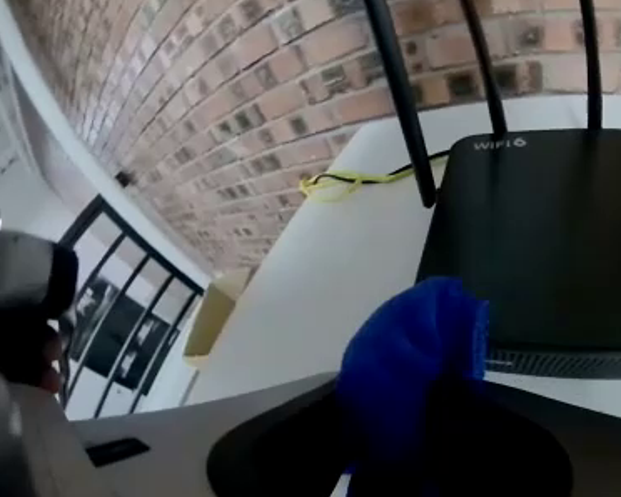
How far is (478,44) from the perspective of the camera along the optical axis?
0.126 metres

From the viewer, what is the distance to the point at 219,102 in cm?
59.4

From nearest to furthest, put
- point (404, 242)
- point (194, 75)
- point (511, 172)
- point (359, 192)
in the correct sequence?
point (511, 172) → point (404, 242) → point (359, 192) → point (194, 75)

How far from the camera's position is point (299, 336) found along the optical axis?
0.644 ft

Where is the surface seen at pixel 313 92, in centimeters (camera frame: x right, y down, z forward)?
(-1.0, -29.8, 45.1)

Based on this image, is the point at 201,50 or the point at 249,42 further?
the point at 201,50

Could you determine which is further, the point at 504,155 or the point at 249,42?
the point at 249,42

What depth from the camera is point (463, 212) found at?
0.126 metres

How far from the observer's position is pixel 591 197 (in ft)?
0.258

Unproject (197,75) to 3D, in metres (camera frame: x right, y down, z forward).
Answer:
(-0.298, -0.406, 0.560)

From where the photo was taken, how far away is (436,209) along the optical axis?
0.457 feet

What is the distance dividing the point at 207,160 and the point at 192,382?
1327 mm

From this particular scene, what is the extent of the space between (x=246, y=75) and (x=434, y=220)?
0.547 meters

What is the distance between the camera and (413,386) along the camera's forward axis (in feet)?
0.252

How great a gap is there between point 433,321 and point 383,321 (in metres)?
0.020

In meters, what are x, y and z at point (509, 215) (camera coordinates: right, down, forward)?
(0.104, -0.018, 0.105)

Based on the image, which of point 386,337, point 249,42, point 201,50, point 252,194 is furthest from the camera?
point 252,194

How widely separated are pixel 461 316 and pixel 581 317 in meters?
0.050

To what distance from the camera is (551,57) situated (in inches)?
7.30

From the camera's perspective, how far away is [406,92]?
5.11 inches

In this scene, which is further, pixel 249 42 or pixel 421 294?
pixel 249 42

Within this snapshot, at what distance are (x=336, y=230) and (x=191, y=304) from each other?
1652mm

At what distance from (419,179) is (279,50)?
16.84 inches
